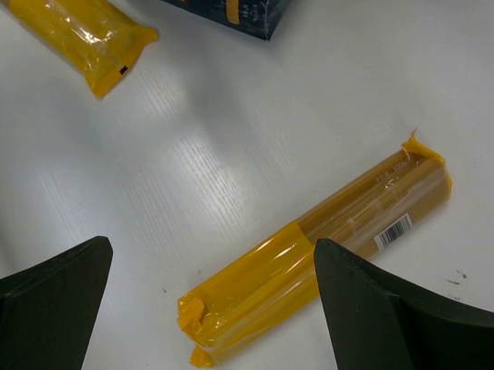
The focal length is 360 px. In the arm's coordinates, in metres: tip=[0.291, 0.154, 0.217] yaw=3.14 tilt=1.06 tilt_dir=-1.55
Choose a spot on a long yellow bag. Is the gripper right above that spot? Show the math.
Long yellow bag: at (268, 283)
Where the gripper would land: (231, 259)
Error right in the image ≈ 0.032 m
Error up in the image ≈ -0.021 m
Image right, in the arm's axes = (cos(yaw), sin(yaw)) = (cos(3.14), sin(3.14)) = (-1.000, 0.002)
Image up, in the arm's axes = (-sin(yaw), cos(yaw)) = (-0.002, -1.000)
Move = error right × image right + error up × image up = 0.032 × (-1.000, 0.002) + (-0.021) × (-0.002, -1.000) = (-0.032, 0.021) m
Goal = tip + move = (0.291, 0.154) + (-0.032, 0.021) = (0.259, 0.175) m
Length of the move = √((-0.032)² + 0.021²) = 0.038 m
Lined up (within 0.02 m)? 0.038 ≥ 0.02, so no
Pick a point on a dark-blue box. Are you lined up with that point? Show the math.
Dark-blue box: at (252, 8)
Where the gripper would land: (231, 259)
Error right in the image ≈ 0.023 m
Error up in the image ≈ 0.241 m
Image right, in the arm's axes = (cos(yaw), sin(yaw)) = (cos(3.14), sin(3.14)) = (-1.000, 0.002)
Image up, in the arm's axes = (-sin(yaw), cos(yaw)) = (-0.002, -1.000)
Move = error right × image right + error up × image up = 0.023 × (-1.000, 0.002) + 0.241 × (-0.002, -1.000) = (-0.023, -0.241) m
Goal = tip + move = (0.291, 0.154) + (-0.023, -0.241) = (0.268, -0.087) m
Length of the move = √((-0.023)² + (-0.241)²) = 0.242 m
Lined up (within 0.02 m)? 0.242 ≥ 0.02, so no
